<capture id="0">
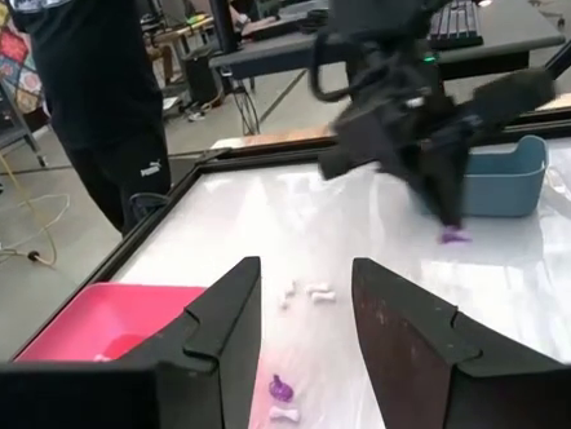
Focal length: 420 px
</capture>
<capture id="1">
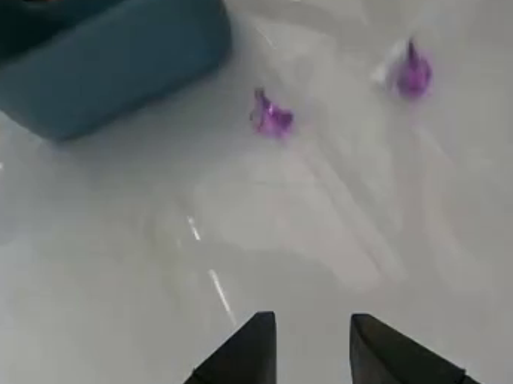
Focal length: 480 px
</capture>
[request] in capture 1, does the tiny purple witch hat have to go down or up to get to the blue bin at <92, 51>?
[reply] up
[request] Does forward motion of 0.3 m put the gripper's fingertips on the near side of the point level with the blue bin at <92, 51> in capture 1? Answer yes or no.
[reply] no
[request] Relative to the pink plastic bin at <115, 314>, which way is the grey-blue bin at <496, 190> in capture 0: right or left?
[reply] right
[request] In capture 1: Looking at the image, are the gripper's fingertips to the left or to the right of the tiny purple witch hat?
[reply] right
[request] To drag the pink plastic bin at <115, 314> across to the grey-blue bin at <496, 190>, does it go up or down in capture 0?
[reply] up
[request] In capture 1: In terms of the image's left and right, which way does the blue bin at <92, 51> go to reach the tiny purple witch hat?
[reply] right
